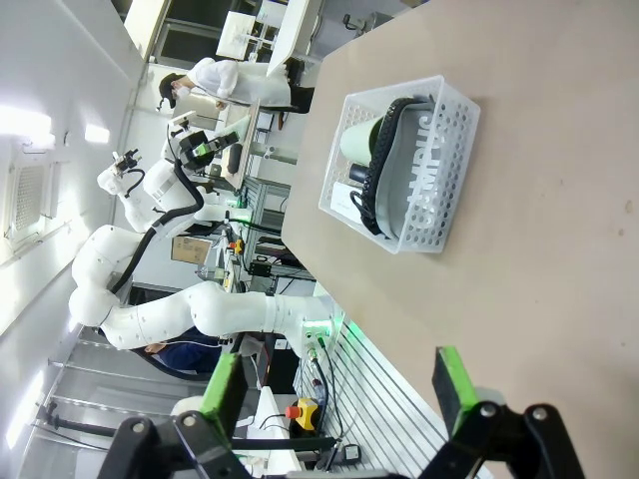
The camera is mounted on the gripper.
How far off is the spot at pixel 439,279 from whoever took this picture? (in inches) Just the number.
17
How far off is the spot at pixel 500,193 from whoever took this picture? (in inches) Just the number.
14
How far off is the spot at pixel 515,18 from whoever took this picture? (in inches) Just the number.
13
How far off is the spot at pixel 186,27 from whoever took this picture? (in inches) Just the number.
159
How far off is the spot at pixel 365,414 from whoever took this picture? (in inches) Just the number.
30
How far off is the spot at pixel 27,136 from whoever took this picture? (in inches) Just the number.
72
